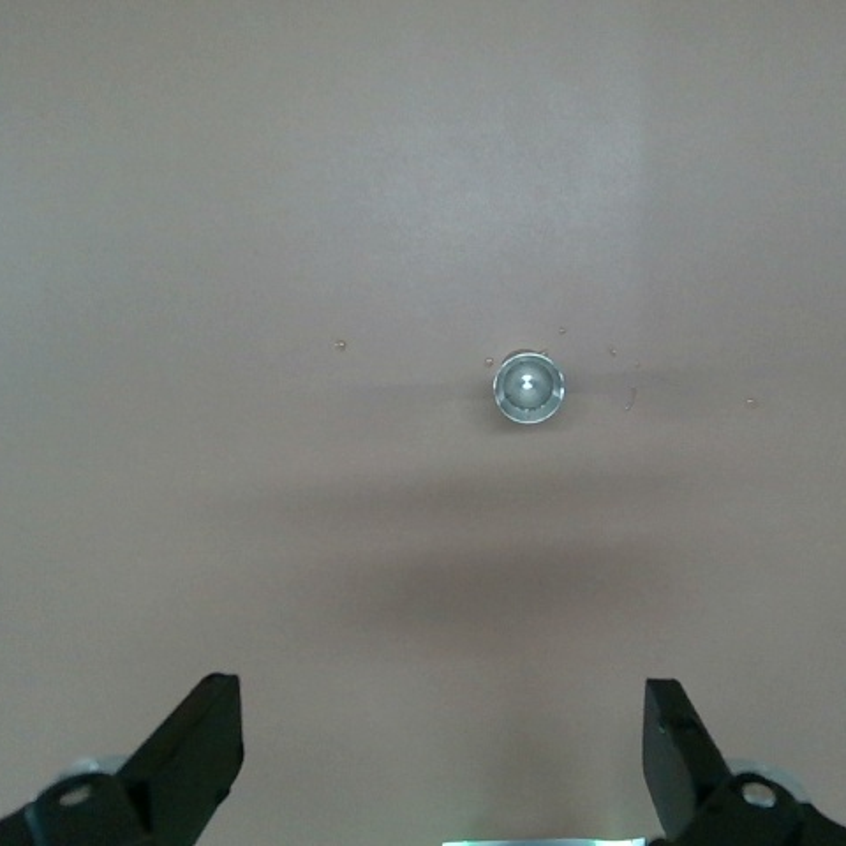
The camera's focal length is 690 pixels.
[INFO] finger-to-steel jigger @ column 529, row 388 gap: 33.6 centimetres.
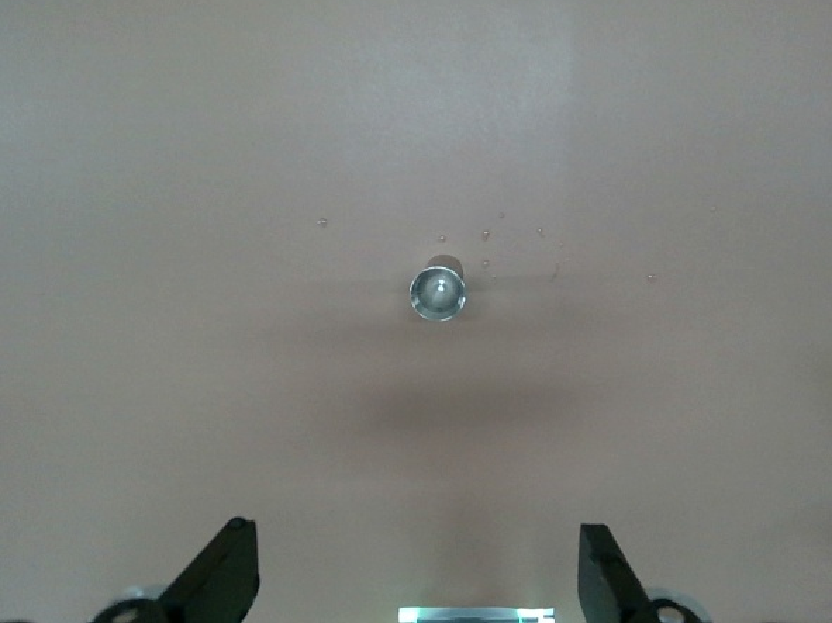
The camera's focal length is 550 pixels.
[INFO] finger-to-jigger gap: 39.7 centimetres.
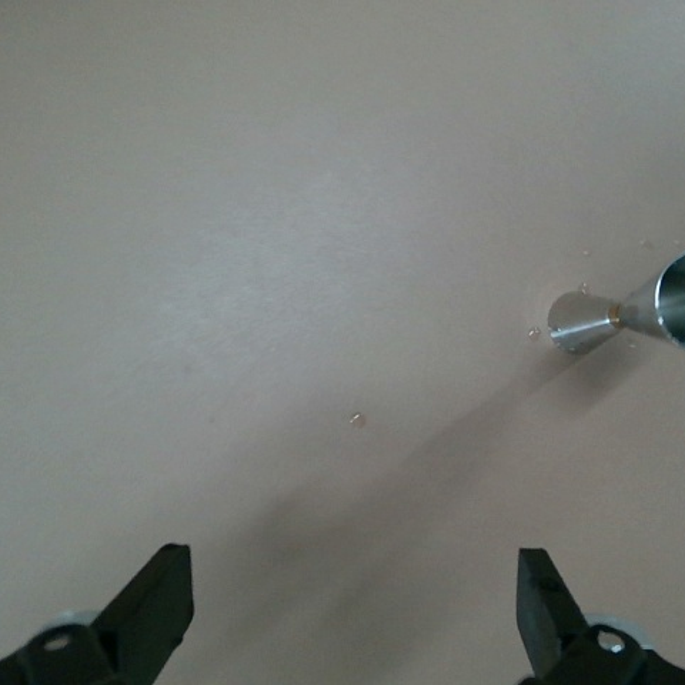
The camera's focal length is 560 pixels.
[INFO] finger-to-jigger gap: 17.6 centimetres.
